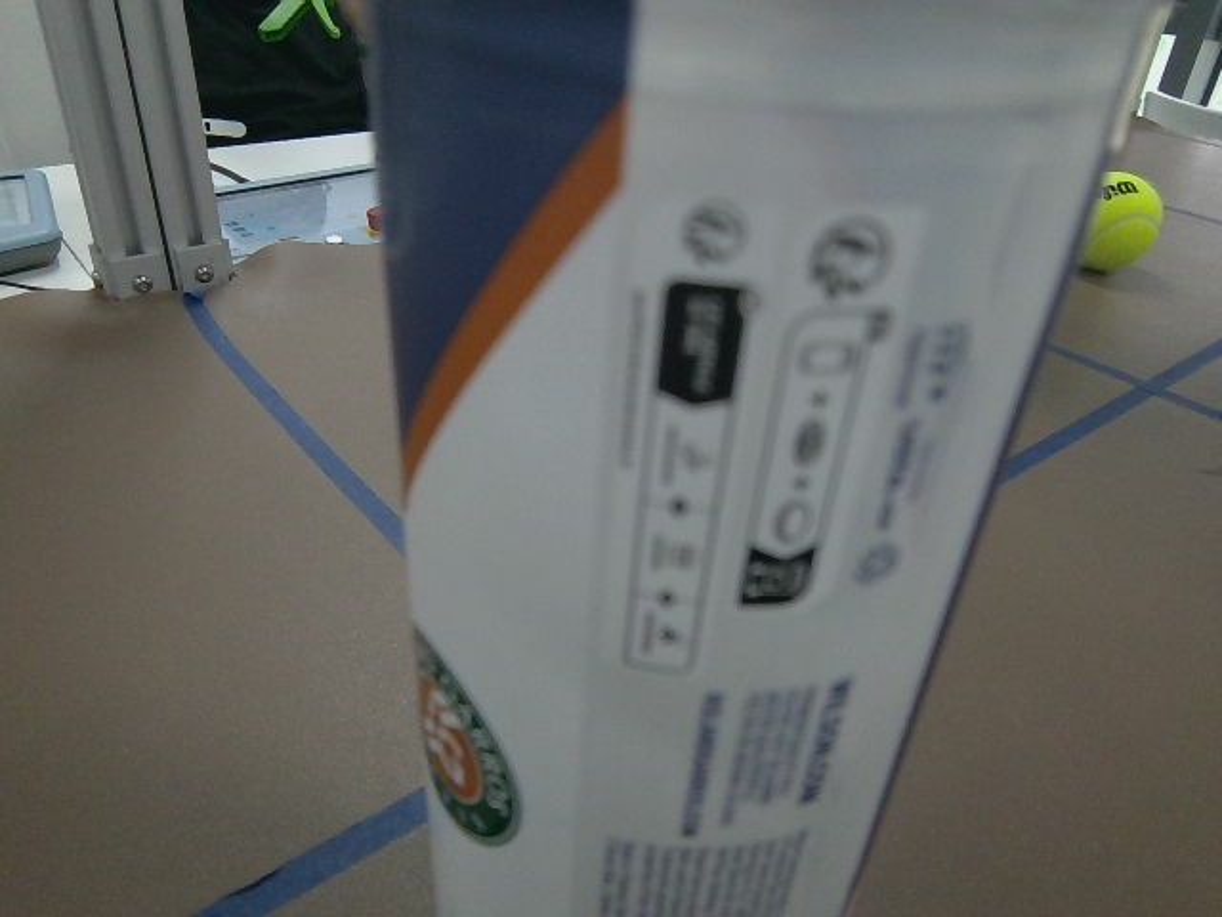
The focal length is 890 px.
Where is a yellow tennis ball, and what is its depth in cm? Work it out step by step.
Location: (1127, 220)
Opposite edges: (1113, 270), (1139, 176)
Apparent span = √((1139 - 1113)² + (270 - 176)²) = 98 px
Physical span ≈ 6.5 cm
Depth = focal length · physical span / apparent span = 890 · 6.5 / 98 = 59.0 cm
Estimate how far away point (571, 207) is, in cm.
6.4
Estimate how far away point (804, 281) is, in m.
0.063
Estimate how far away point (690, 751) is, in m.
0.091
